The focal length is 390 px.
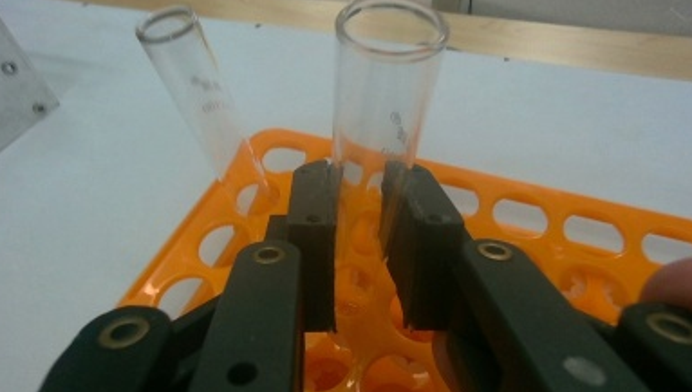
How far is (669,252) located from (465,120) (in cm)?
11.9

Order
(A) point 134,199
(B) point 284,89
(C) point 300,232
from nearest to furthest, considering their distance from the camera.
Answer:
1. (C) point 300,232
2. (A) point 134,199
3. (B) point 284,89

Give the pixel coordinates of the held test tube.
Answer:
(389, 91)

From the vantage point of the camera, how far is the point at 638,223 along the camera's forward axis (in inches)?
5.14

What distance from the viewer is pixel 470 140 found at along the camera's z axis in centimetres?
23.1

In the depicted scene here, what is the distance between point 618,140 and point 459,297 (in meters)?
0.203

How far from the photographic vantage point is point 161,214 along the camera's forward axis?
0.204 m

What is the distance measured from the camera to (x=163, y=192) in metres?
0.214

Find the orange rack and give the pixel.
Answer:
[535,226]

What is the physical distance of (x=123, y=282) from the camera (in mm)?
178

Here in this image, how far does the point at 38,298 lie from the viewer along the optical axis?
0.571ft

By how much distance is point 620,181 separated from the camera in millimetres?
206

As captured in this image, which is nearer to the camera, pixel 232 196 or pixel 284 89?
pixel 232 196

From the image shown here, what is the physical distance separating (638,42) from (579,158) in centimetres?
18.5

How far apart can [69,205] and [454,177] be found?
20.4cm

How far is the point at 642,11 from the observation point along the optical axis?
166.6cm

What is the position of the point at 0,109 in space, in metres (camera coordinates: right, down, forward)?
(-0.217, -0.055, 0.237)

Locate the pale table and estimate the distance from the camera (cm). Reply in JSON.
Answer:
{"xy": [82, 244], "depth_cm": 19.3}

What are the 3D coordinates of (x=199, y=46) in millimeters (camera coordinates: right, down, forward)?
(-36, -37, 95)

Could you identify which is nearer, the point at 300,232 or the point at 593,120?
the point at 300,232
